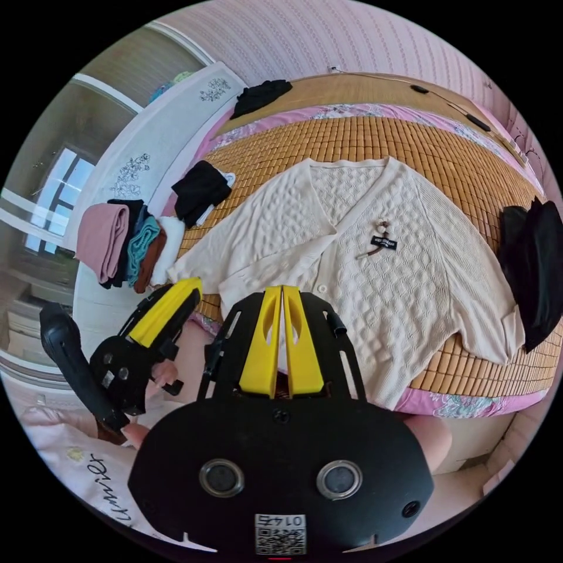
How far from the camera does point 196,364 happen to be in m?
0.387

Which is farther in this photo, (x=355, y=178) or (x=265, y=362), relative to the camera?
(x=355, y=178)

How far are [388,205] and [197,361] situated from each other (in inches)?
24.07

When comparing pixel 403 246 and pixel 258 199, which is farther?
pixel 258 199

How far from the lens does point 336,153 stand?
0.370 m

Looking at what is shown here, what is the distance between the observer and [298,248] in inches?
13.50

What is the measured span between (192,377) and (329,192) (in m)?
0.583

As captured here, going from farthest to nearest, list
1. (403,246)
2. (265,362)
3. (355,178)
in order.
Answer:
(355,178) > (403,246) > (265,362)

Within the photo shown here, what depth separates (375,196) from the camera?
302 mm

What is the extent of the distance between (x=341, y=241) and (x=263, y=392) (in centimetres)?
31.2

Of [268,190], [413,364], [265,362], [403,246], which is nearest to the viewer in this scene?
[265,362]

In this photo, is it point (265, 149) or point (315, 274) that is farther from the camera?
point (265, 149)

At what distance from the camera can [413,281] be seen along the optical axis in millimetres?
243

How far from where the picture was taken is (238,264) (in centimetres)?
39.5

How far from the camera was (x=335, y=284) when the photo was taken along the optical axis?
29.6 cm

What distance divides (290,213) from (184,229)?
0.455 meters

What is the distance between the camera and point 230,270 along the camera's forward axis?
1.292 ft

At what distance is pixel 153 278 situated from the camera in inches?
20.36

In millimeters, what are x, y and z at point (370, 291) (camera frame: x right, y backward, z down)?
(164, -275, 8)

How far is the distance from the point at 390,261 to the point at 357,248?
0.227 feet

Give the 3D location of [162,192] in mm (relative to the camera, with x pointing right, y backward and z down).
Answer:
(-708, -730, -558)

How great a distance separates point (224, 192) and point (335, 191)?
359 mm

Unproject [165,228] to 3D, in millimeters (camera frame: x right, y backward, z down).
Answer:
(-426, -494, -214)
